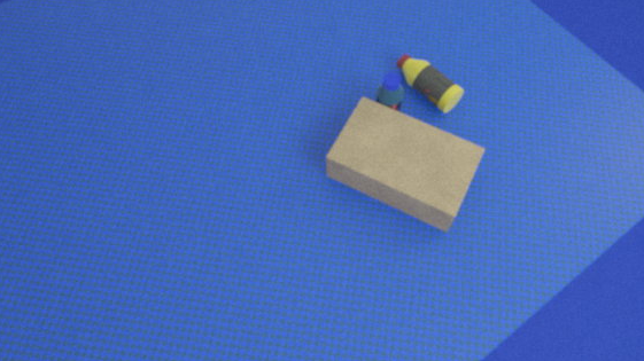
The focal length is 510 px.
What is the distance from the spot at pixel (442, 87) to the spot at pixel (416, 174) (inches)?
7.8 inches
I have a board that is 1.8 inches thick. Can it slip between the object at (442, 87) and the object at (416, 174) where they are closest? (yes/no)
yes
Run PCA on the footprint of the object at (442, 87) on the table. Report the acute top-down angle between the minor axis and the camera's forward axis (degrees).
48°
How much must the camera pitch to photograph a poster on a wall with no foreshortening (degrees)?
65°
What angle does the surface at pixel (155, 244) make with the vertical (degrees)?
90°
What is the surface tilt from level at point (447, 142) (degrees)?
0°
